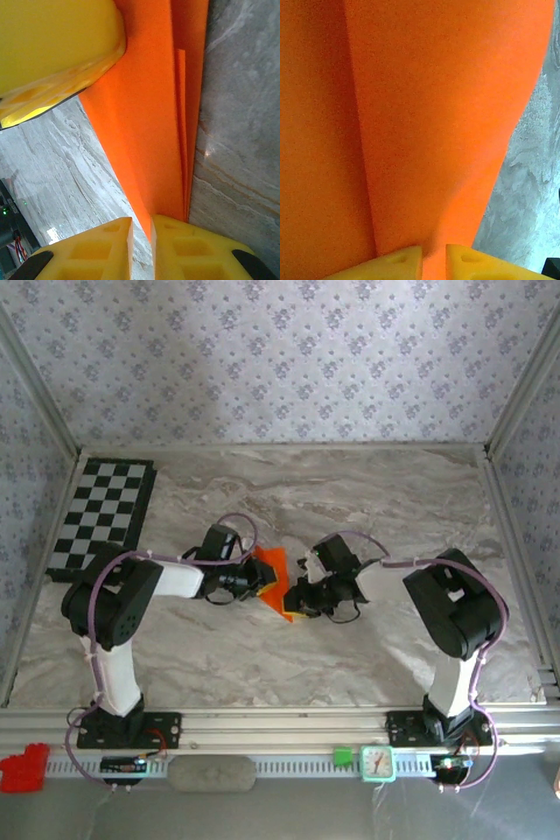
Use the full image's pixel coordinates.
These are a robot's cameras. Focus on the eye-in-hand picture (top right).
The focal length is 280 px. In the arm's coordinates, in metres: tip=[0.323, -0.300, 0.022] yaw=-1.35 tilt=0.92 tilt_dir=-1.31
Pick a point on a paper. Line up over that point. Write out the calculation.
Paper: at (431, 128)
Where the gripper would land: (428, 257)
Error right in the picture ≈ 0.001 m
Error up in the picture ≈ 0.046 m
Picture right, in the arm's axes = (cos(yaw), sin(yaw)) = (cos(-1.35), sin(-1.35)) = (0.219, -0.976)
Picture up, in the arm's axes = (-sin(yaw), cos(yaw)) = (0.976, 0.219)
Move = error right · picture right + error up · picture up = 0.001 · (0.219, -0.976) + 0.046 · (0.976, 0.219) = (0.045, 0.009) m
Goal = tip + move = (0.323, -0.300) + (0.045, 0.009) = (0.368, -0.291) m
Length of the move = √(0.045² + 0.009²) = 0.046 m
Lined up to begin with (within 0.02 m)? 0.046 ≥ 0.02, so no
